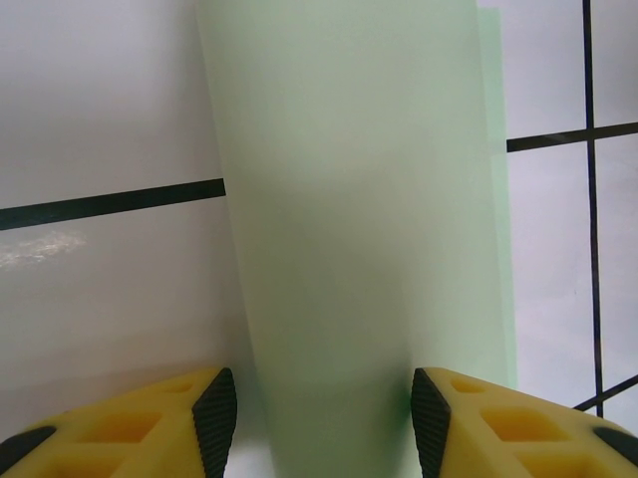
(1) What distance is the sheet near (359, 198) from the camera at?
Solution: 10.0cm.
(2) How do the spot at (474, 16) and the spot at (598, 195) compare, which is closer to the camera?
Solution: The spot at (474, 16).
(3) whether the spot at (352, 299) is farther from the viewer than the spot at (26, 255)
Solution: Yes.
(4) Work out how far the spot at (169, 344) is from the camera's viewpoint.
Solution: 8.8cm.
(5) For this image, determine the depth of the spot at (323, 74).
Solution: 9.4cm.
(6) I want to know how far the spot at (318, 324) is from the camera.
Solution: 9.9cm.
